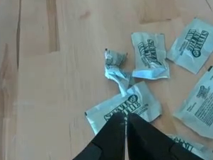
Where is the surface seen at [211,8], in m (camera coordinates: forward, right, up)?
(0.244, 0.112, 0.076)

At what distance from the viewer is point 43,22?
259 mm

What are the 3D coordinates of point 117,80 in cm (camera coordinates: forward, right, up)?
(19.5, 0.9, -0.1)

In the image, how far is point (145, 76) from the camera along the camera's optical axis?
20.2 cm

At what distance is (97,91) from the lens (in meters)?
0.206

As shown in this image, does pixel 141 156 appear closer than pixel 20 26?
Yes

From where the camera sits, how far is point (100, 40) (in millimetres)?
237

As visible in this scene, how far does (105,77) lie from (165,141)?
14.0cm

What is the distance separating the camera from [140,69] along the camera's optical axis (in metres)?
0.204

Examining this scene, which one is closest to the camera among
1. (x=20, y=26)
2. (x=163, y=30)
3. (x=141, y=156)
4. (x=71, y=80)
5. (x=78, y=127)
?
(x=141, y=156)

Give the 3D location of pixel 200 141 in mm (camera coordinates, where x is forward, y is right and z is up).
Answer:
(174, 72, -47)

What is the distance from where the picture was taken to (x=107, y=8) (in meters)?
0.260

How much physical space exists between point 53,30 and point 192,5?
0.506 ft

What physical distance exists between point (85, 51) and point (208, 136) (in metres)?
0.135

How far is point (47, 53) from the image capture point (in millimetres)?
234

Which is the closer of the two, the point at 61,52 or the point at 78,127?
the point at 78,127

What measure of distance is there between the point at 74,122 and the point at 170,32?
0.132 metres

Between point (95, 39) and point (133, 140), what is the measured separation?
0.166m

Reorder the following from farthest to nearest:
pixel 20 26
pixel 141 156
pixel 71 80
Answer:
pixel 20 26, pixel 71 80, pixel 141 156

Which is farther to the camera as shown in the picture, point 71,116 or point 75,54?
point 75,54

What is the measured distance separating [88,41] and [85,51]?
0.013m

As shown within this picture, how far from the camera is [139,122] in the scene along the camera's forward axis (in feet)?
0.308

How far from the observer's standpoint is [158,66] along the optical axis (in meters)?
0.203
